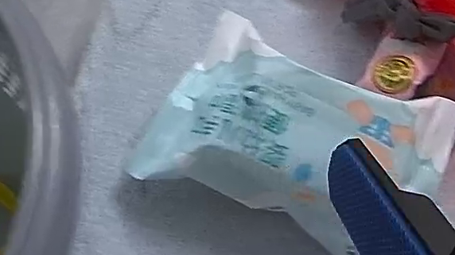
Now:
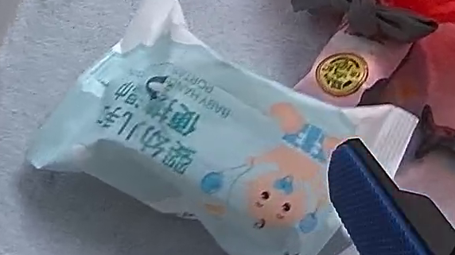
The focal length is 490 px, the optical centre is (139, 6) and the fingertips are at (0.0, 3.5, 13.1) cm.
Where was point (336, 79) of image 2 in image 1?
[389, 79]
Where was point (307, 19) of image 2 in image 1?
[352, 29]
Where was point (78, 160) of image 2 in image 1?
[181, 167]
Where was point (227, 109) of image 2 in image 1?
[311, 109]
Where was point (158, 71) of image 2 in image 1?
[248, 82]
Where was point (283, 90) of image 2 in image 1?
[355, 89]
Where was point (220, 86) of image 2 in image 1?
[303, 90]
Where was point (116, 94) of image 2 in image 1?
[210, 106]
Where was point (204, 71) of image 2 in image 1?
[288, 78]
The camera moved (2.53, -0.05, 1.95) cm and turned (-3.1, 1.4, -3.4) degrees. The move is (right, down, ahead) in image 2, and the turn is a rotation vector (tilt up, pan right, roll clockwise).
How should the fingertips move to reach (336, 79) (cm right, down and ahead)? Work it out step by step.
Same point in image 1: (389, 79)
Lens distortion: too large to triangulate
Depth by eye ≈ 16.2 cm
Right of the camera ≈ 7.0 cm
Down from the camera ≈ 2.6 cm
From the fingertips = (right, down, depth) − fingertips = (7.0, 2.6, 16.2) − (0.0, 3.5, 13.1) = (7.0, -0.9, 3.1) cm
Would the fingertips close on that exact spot? no
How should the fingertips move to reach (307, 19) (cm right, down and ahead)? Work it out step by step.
Same point in image 1: (352, 29)
Lens distortion: too large to triangulate
Depth by eye ≈ 20.4 cm
Right of the camera ≈ 7.3 cm
Down from the camera ≈ 0.6 cm
From the fingertips = (right, down, depth) − fingertips = (7.3, 0.6, 20.4) − (0.0, 3.5, 13.1) = (7.3, -2.9, 7.3) cm
Would the fingertips close on that exact spot? no
